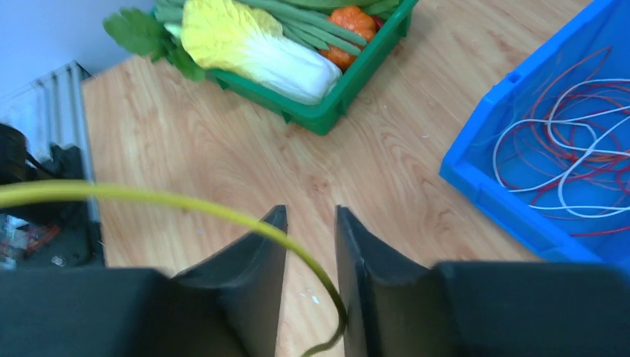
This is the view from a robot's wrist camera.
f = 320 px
Estimate, in the real 3D scene, the distance from the spot at pixel (228, 100) to the spot at pixel (261, 169). Reply in plain English. Best guess: 5.3 inches.
Estimate depth: the spot at pixel (37, 218). Reply in plain English. The depth is 15.6 inches.
In this picture, how far from the camera is the spot at pixel (368, 39)? Reply in plain English. About 15.0 inches from the camera.
The spot at pixel (417, 154) to the spot at pixel (328, 24), how far? Reply in plain English. Estimated: 7.4 inches.
Quick one: depth of the spot at pixel (228, 100)? Reply in plain English. Estimated at 18.4 inches.
From the camera, how far is the spot at pixel (261, 169)? Reply in plain English. I'd estimate 15.8 inches.
Tell me the distance from the viewpoint to the spot at pixel (417, 154). Reply in plain English. It's roughly 14.3 inches from the lens.
